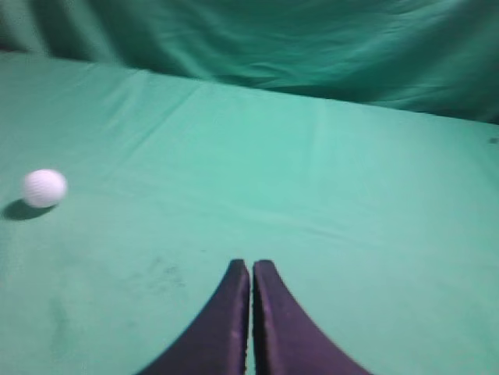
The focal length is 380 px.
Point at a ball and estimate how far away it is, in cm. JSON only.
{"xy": [45, 187], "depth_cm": 39.7}
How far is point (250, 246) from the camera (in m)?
0.381
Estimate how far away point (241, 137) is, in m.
0.564
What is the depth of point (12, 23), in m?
0.809
